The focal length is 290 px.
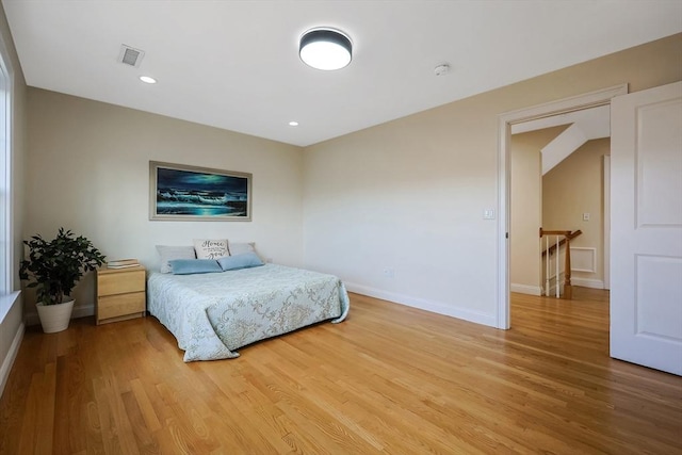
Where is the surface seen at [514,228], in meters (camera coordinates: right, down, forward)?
(2.77, 0.02, 4.62)

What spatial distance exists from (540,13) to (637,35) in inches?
35.6

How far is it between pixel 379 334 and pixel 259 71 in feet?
8.90

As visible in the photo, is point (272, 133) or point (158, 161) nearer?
point (158, 161)

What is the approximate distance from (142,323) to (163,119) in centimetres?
252

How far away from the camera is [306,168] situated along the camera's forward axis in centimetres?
527

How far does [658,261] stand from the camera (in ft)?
6.98

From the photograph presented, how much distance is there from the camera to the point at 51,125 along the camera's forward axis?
3.08 metres

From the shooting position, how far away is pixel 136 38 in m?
2.17

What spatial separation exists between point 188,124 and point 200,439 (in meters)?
3.80

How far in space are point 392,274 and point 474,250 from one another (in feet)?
3.85

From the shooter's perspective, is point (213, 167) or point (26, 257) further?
point (213, 167)

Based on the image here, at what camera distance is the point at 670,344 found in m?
2.07

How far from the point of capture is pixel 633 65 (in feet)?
7.43

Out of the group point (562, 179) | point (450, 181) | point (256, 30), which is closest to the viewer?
point (256, 30)

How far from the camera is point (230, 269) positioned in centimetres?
371

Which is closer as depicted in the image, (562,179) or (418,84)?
(418,84)

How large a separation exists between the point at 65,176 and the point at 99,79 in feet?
3.83

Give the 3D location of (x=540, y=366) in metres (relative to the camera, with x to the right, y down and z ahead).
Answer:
(1.52, 1.06, 2.20)

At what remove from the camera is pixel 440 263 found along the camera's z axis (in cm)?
345

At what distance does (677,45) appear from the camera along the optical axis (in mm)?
2092

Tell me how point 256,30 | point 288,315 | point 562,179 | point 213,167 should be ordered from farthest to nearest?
point 562,179, point 213,167, point 288,315, point 256,30

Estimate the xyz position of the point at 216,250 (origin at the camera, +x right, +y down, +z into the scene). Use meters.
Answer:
(-1.71, 0.32, 3.98)
